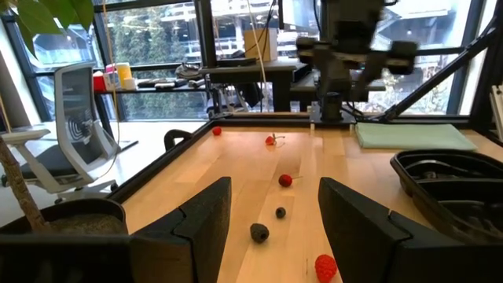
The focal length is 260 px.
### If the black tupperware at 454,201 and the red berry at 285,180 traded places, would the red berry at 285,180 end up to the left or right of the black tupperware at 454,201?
right

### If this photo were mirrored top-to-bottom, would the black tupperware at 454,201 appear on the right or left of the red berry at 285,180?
right

